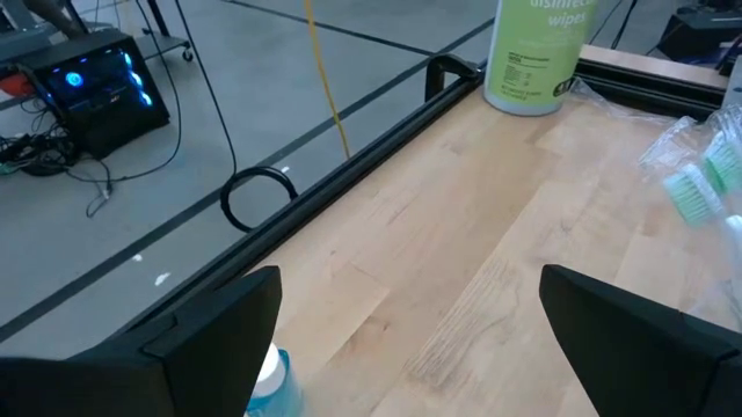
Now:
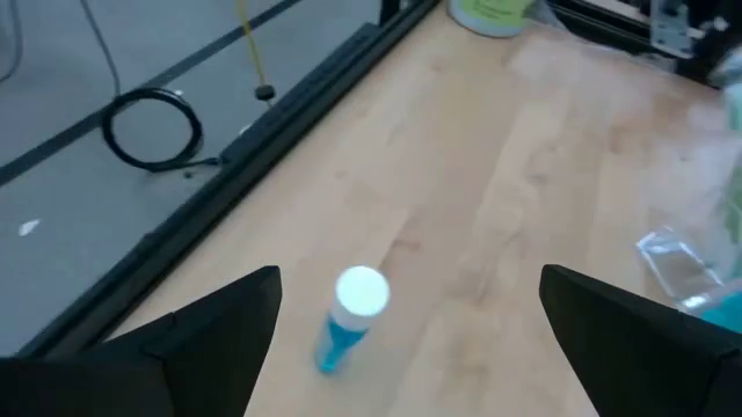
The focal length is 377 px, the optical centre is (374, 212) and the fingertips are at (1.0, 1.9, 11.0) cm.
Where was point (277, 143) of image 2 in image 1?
[292, 217]
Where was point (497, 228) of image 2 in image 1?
[480, 312]
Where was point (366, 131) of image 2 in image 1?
[371, 212]
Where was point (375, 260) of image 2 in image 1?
[344, 335]
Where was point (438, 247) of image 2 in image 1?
[410, 328]
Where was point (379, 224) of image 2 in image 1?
[357, 300]
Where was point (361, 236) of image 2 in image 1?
[338, 311]
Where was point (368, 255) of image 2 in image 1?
[339, 329]
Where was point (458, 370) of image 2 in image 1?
out of view
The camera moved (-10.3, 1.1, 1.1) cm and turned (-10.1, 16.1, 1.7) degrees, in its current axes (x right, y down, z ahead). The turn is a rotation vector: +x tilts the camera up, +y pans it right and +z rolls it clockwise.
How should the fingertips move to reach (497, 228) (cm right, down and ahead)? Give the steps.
Match in image 1: (480, 312)
Lens distortion: small
Corrected for the turn = (480, 312) rotated by (10.1, -16.1, -1.7) degrees = (371, 239)
Disparity in x = 371 - 497 = -126 px
Pixels from centre = 371 - 374 = -3 px
Depth = (focal length × move right - pixels from centre × move ahead) / disparity = (377 × (-10.3) - (-3) × 1.1) / (-126) = (-3883.1 - (-3.3)) / (-126) = -3879.8 / (-126) = 30.8 cm
Right of the camera = (x - centre x) × depth / focal length = (497 - 374) × 30.8 / 377 = 10.0 cm
Down from the camera = (y - centre y) × depth / focal length = (228 - 212) × 30.8 / 377 = 1.3 cm
Offset = (right, down, depth) - fingertips = (10.0, 1.3, 30.8) - (1.0, 1.9, 11.0) = (9.0, -0.6, 19.8) cm
Would the fingertips close on that exact spot? no
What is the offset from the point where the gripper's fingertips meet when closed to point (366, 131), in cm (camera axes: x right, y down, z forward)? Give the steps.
Match in image 1: (371, 212)
Lens distortion: small
Corrected for the turn = (371, 212) rotated by (10.1, -16.1, -1.7) degrees = (260, 145)
Disparity in x = 260 - 366 = -106 px
Pixels from centre = 260 - 374 = -114 px
Depth = (focal length × move right - pixels from centre × move ahead) / disparity = (377 × (-10.3) - (-114) × 1.1) / (-106) = (-3883.1 - (-125.4)) / (-106) = -3757.7 / (-106) = 35.4 cm
Right of the camera = (x - centre x) × depth / focal length = (366 - 374) × 35.4 / 377 = -0.8 cm
Down from the camera = (y - centre y) × depth / focal length = (131 - 212) × 35.4 / 377 = -7.6 cm
Offset = (right, down, depth) - fingertips = (-0.8, -7.6, 35.4) - (1.0, 1.9, 11.0) = (-1.8, -9.5, 24.4) cm
Would the fingertips close on that exact spot? no
